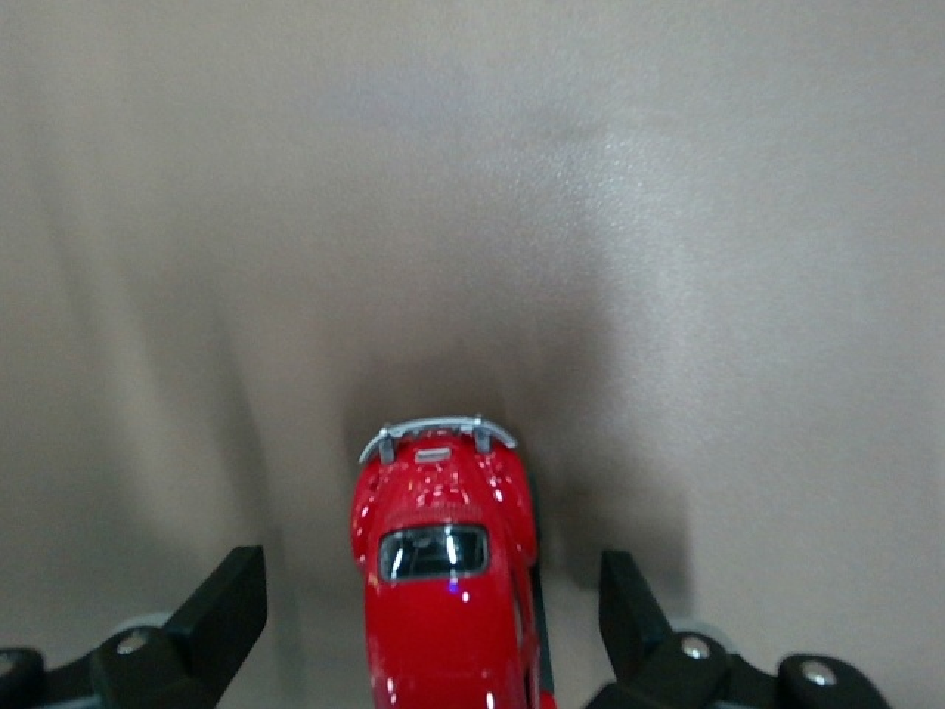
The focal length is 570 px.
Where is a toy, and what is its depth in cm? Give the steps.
Location: (445, 538)
Endpoints: (364, 576), (536, 558)
Size in pixels = sqrt((536 - 364)^2 + (576 - 558)^2) = 173 px
Physical size ≈ 4.0 cm
Distance = focal length * physical size / size in pixels = 570 * 4.0 / 173 = 13.2 cm
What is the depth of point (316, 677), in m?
0.164
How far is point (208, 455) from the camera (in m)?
0.157
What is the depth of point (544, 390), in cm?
14.8
